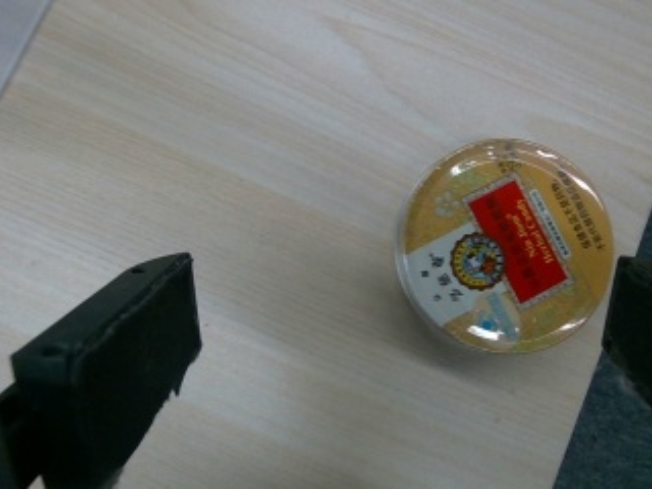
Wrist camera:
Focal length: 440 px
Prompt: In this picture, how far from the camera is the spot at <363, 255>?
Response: around 16.3 centimetres

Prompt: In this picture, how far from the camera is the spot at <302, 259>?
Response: around 16.3 centimetres

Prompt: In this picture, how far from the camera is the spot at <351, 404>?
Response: around 15.8 centimetres

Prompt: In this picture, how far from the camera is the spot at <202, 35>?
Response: around 17.2 centimetres

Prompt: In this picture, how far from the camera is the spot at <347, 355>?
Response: around 16.0 centimetres

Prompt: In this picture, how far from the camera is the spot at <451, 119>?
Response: around 16.7 centimetres

